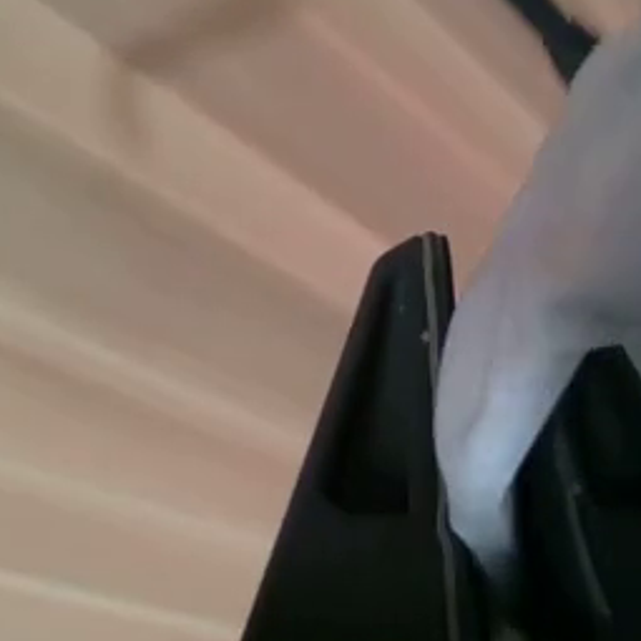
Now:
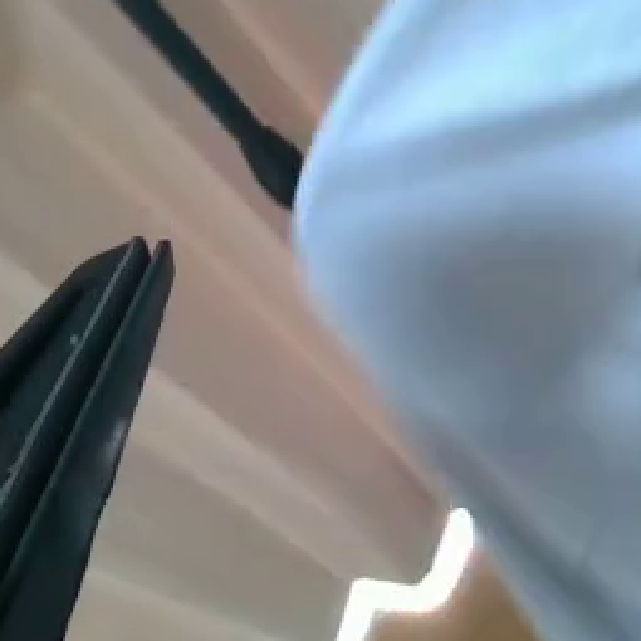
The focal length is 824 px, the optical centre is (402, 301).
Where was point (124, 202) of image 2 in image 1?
[402, 123]
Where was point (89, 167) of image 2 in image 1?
[367, 89]
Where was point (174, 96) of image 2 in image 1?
[453, 5]
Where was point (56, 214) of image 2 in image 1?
[339, 141]
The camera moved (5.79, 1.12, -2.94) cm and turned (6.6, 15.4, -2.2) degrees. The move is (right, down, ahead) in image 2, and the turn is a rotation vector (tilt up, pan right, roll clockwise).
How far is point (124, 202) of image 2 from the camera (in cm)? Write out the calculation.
Same point in image 1: (402, 123)
Lens distortion: small
Corrected for the turn = (402, 123) rotated by (-6.6, -15.4, 2.2) degrees = (182, 212)
Shift in x = 182 - 124 = 58 px
Pixels from centre = 182 - 402 = -220 px
Depth = (focal length * move right - pixels from centre * move ahead) / shift = (824 * 5.79 - (-220) * (-2.94)) / 58 = (4770.96 - 646.8) / 58 = 4124.16 / 58 = 71.1 cm
